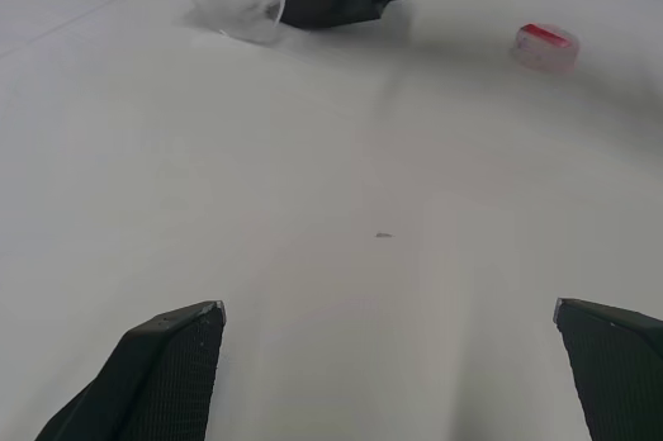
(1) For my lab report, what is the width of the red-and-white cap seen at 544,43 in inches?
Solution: 1.6 inches.
